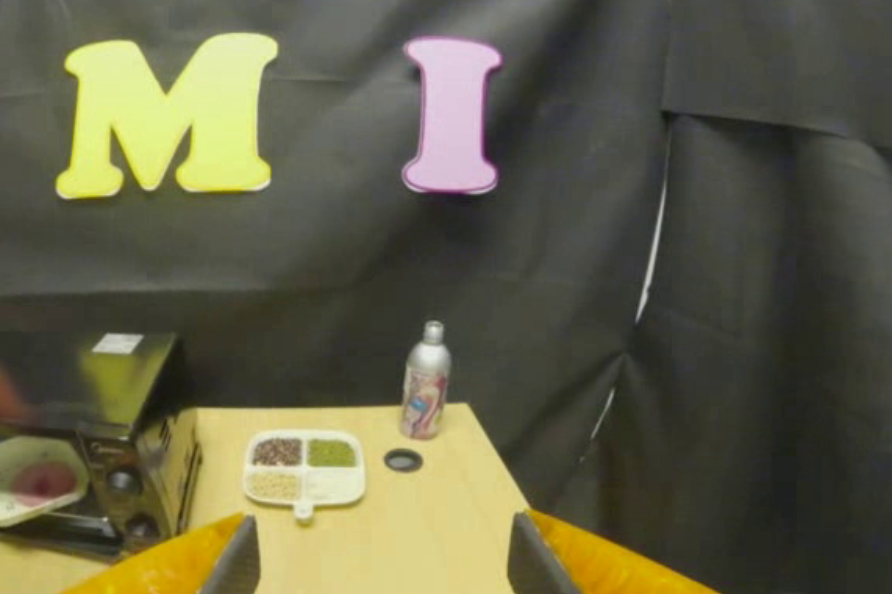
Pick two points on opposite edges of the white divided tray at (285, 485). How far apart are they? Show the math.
Real span ~ 15.8 cm
Opposite edges: (242, 476), (364, 476)
Span in the image = 364 - 242 = 122 px
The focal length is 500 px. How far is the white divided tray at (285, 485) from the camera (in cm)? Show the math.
Distance from the camera = focal length * real span / span in the image = 500 * 15.8 / 122 = 64.8 cm
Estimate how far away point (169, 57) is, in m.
0.636
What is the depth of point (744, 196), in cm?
65.9
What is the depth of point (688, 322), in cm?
82.6
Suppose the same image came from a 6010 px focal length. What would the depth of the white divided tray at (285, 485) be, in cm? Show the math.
Distance from the camera = focal length * real span / span in the image = 6010 * 15.8 / 122 = 778.3 cm
